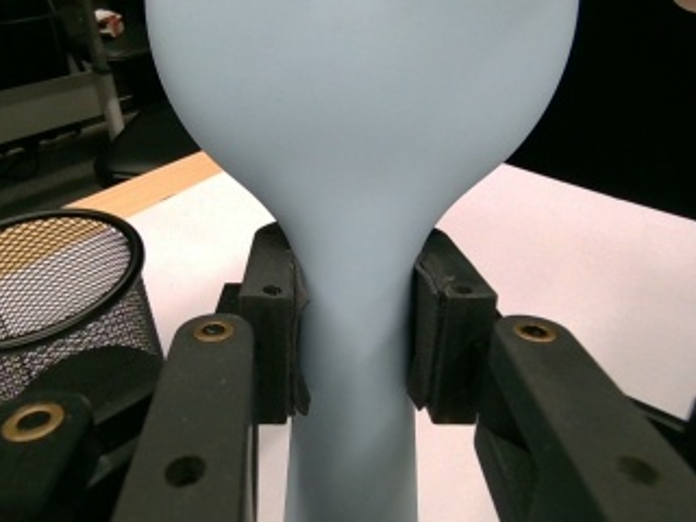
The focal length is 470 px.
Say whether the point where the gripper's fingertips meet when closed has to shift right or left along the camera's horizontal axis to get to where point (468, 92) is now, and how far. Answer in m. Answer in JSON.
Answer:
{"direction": "right", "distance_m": 0.019}

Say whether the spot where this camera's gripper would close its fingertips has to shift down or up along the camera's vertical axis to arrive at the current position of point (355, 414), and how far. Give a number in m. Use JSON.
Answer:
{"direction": "down", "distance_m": 0.031}

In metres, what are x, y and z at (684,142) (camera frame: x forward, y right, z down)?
(0.601, 0.408, -0.145)

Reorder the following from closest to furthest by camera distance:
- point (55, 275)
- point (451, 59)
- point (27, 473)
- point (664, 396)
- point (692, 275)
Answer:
point (27, 473), point (451, 59), point (55, 275), point (664, 396), point (692, 275)

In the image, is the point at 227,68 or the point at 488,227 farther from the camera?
the point at 488,227

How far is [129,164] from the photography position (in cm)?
92.7

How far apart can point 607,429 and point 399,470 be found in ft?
0.210

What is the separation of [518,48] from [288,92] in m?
0.041

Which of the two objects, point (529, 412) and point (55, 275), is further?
point (55, 275)

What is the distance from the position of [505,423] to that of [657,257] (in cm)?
36.3

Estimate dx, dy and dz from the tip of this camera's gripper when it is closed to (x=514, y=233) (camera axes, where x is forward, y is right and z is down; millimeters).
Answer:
(279, 132, -24)

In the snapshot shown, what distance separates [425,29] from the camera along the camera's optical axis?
7.8 centimetres

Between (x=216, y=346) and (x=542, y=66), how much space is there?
0.075 meters

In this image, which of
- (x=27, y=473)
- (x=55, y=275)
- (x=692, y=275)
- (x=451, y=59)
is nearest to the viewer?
(x=27, y=473)

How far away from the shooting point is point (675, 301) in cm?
33.4

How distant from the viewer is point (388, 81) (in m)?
0.081

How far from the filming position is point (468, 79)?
0.274 ft

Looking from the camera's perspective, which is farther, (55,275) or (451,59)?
(55,275)

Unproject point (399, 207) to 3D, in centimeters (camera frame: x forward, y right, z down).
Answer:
(9.3, 1.0, -1.0)

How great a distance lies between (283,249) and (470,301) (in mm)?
40

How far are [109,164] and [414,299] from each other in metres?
0.990

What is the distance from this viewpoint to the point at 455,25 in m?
0.079

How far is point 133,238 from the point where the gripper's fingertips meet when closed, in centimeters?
13.0

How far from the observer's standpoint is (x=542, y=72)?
8.8cm

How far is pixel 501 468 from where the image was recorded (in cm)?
7.6

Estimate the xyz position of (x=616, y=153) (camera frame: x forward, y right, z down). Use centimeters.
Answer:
(64.7, 35.4, -14.3)

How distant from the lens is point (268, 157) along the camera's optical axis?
0.090 m
